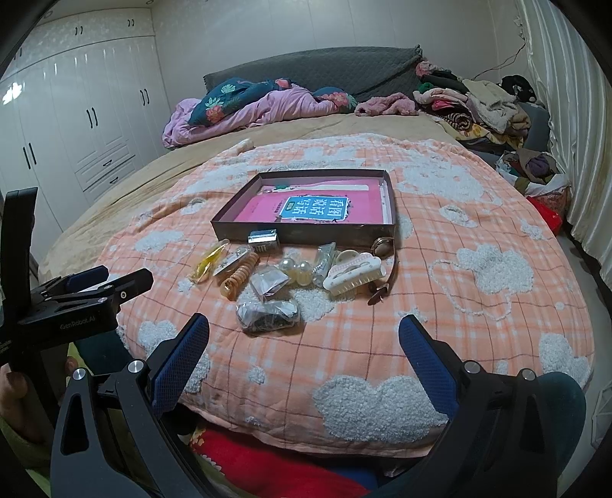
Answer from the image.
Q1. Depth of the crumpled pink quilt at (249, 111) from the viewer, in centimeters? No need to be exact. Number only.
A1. 142

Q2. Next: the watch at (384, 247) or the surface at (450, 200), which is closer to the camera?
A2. watch at (384, 247)

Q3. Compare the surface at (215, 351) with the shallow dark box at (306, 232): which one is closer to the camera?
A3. surface at (215, 351)

